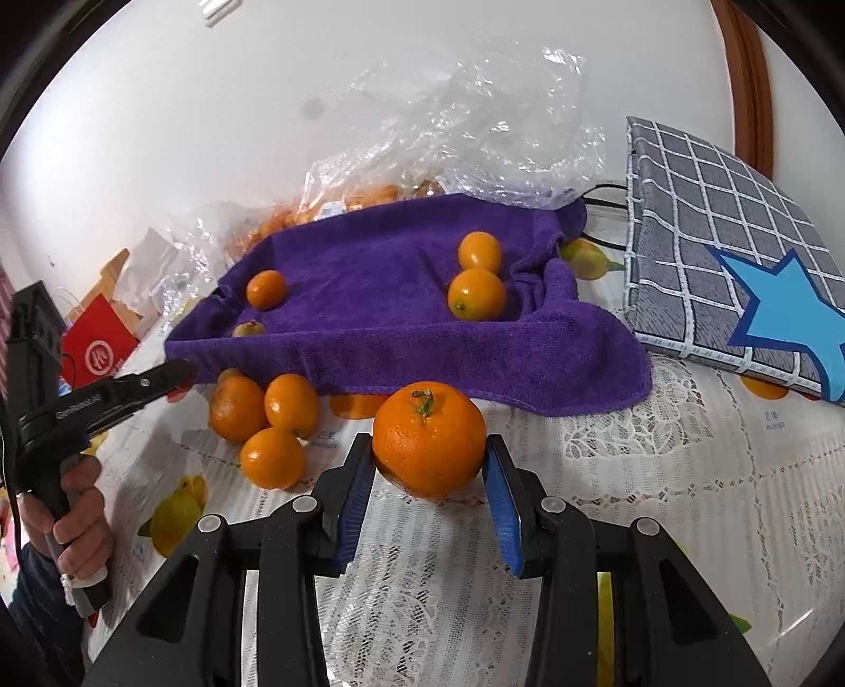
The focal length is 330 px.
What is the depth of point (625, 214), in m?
0.263
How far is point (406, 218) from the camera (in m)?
0.313
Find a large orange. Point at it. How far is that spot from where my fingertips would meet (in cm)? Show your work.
Where the fingertips would meet: pixel (431, 449), depth: about 12.9 cm
Large orange: pixel (428, 439), depth: about 9.9 cm
Forward = object depth - fingertip depth = 9.9 - 12.9 = -3.0 cm
Right of the fingertips: about -0.1 cm
Down from the fingertips: about -1.2 cm
Total distance = sqrt(forward^2 + right^2 + down^2) = sqrt((-3.0)^2 + (-0.1)^2 + (-1.2)^2) = 3.2 cm
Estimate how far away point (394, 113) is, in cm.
34.9
